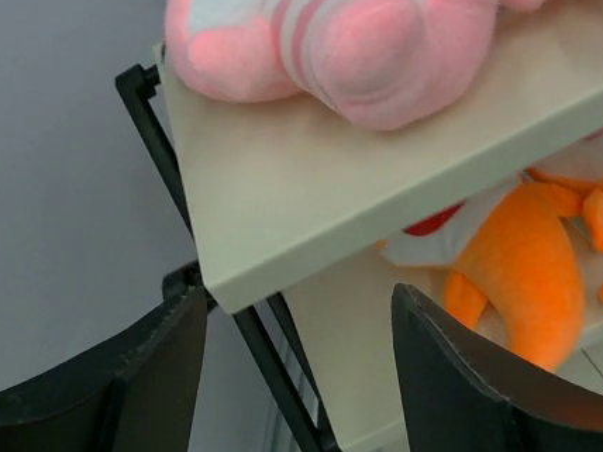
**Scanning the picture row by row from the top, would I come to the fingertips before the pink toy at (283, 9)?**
no

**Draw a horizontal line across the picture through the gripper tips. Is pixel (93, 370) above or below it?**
below

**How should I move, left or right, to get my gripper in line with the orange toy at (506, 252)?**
right

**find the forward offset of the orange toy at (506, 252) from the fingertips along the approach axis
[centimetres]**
13.7 centimetres

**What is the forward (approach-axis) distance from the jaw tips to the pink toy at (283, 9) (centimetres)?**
12.9 centimetres

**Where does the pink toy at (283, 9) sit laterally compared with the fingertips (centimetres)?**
0.6 centimetres to the left

